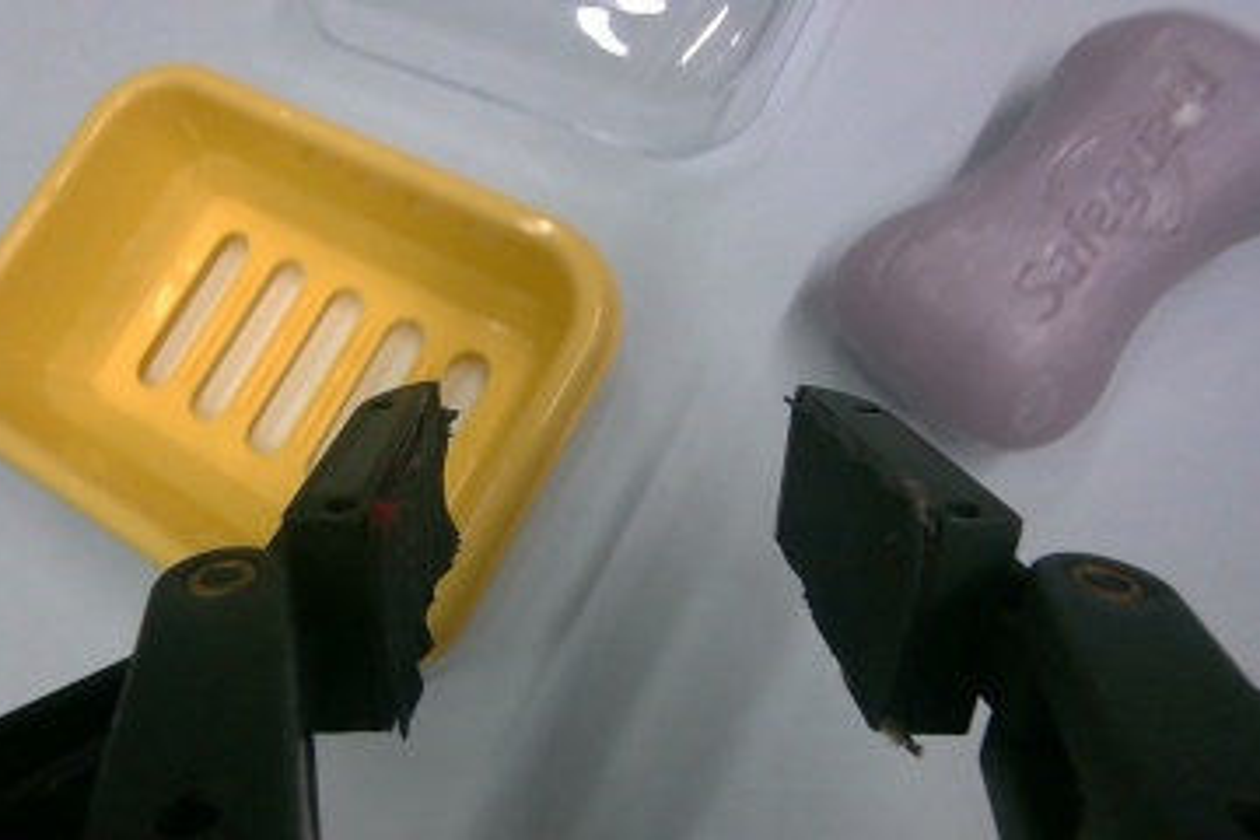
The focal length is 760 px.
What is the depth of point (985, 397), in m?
0.131
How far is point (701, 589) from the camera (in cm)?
15.5
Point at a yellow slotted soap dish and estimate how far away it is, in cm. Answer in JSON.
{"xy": [278, 330], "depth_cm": 17.7}
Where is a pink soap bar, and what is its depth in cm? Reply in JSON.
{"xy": [1083, 211], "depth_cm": 13.0}
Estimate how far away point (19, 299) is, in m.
0.165
